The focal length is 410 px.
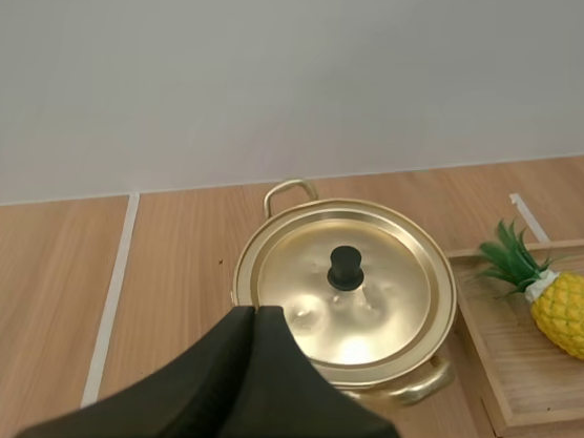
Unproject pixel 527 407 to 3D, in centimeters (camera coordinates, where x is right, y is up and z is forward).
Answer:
(18.0, -14.4, 30.8)

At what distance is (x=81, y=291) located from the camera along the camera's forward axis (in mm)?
406

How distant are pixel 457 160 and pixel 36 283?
1.622ft

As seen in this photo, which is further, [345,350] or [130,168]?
[130,168]

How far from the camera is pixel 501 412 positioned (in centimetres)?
29.2

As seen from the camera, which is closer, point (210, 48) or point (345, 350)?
point (345, 350)

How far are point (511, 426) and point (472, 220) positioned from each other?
22.6cm

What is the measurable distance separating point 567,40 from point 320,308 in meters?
0.37

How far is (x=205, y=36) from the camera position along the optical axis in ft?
1.21

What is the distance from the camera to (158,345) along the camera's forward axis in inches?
14.36

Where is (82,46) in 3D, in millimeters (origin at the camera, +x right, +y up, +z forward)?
(-186, 153, 364)

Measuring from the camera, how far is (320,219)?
36.5 centimetres

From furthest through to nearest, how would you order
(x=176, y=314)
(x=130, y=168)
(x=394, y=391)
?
(x=130, y=168), (x=176, y=314), (x=394, y=391)

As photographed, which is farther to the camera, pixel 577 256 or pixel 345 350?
pixel 577 256

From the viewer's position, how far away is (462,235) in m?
0.44

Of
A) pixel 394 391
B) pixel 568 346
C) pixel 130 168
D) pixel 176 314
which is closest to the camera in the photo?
pixel 394 391

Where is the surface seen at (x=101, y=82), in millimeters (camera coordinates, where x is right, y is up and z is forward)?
(-182, 130, 391)

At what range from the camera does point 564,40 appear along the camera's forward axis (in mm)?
403

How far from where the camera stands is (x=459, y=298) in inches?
14.13

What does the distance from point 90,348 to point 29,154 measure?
22.7 centimetres

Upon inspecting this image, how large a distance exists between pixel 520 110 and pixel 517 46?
8.5cm

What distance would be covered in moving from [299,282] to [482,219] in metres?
0.25

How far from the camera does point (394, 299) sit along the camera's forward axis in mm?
303
